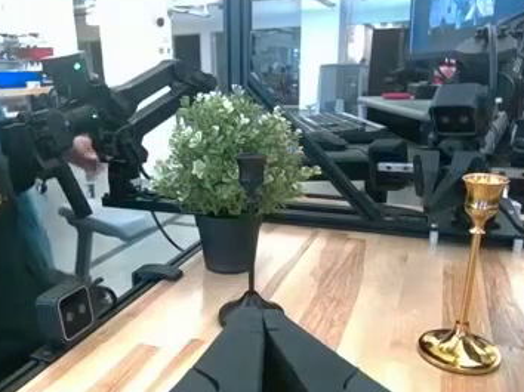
Left or right: which direction should I push the tall gold holder at x=456, y=349 to widen its gap from the photo's centre line?
Answer:
Right.
Of the two sideways gaps around the tall gold holder at x=456, y=349, is the gap to the left border the smaller one?
Answer:
No.
